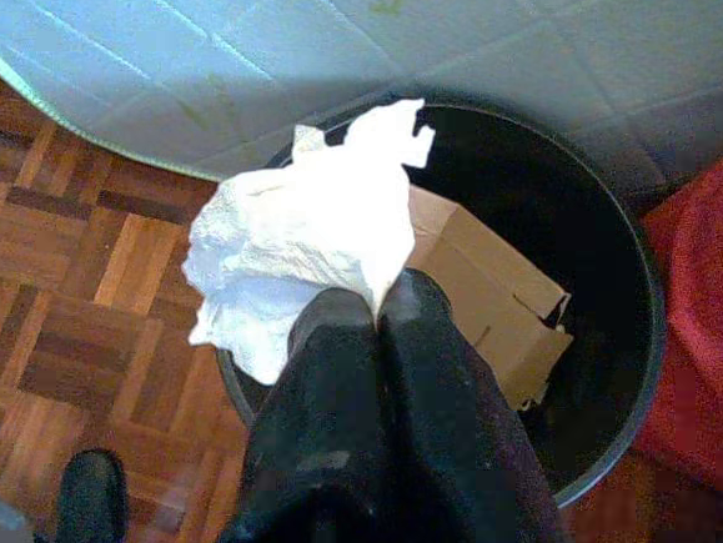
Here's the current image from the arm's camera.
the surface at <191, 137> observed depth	56.0 cm.
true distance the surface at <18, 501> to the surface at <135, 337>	22.4 cm.
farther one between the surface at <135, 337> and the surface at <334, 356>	The surface at <135, 337>.
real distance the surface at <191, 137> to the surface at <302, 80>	21.1 cm.
